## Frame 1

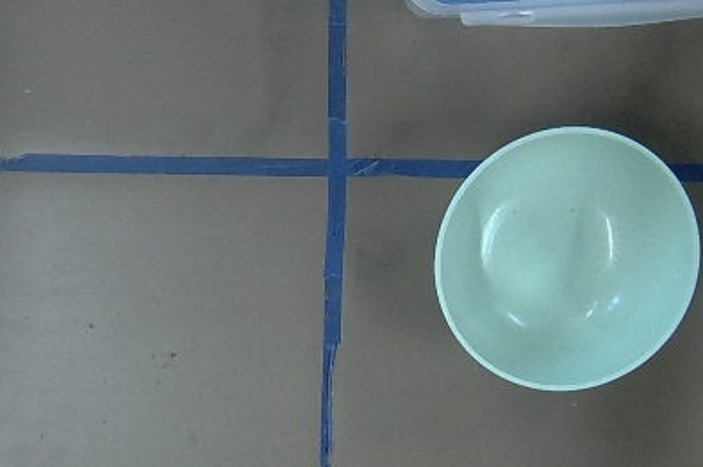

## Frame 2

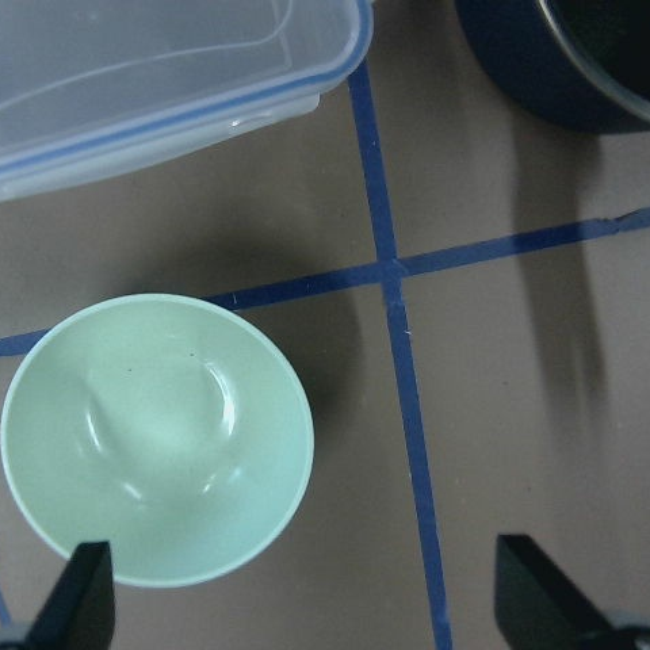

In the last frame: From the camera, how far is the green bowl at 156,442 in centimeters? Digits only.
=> 32.9
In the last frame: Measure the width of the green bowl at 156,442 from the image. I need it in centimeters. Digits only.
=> 13.4
